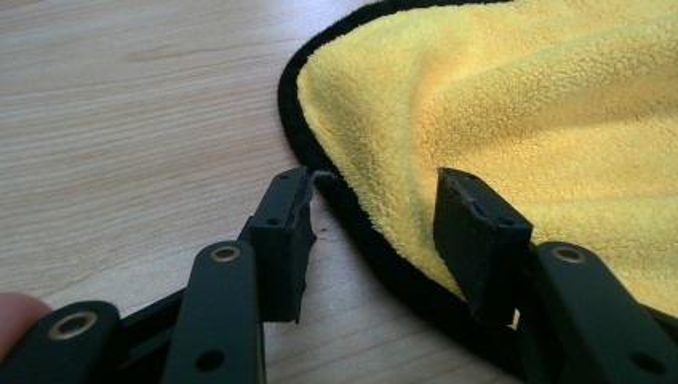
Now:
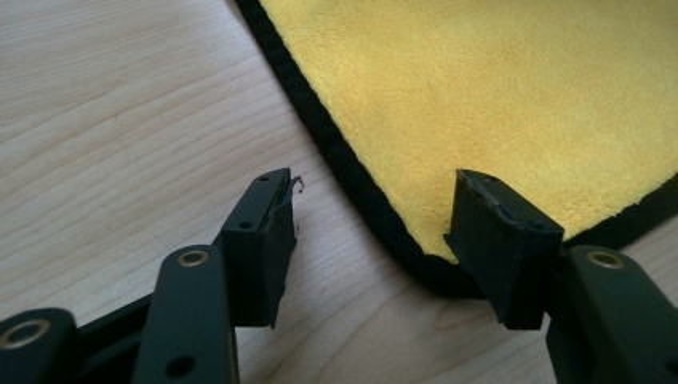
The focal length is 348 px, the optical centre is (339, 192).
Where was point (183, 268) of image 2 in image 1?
on the gripper
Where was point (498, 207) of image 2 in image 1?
on the gripper
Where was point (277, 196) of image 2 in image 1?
on the gripper
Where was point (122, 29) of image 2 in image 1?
[128, 167]
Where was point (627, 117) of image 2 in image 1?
out of view
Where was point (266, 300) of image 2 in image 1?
on the gripper
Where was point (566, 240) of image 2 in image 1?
on the gripper
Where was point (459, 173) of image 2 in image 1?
on the gripper
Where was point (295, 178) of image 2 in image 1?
on the gripper
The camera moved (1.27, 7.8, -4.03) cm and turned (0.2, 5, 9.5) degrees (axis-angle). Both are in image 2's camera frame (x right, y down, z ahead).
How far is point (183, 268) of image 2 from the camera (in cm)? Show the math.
Same point in image 1: it moves with the camera, so can't triangulate
Estimated depth ~ 6.4 cm
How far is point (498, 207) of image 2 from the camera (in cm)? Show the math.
Same point in image 1: it moves with the camera, so can't triangulate
Estimated depth ~ 7.5 cm
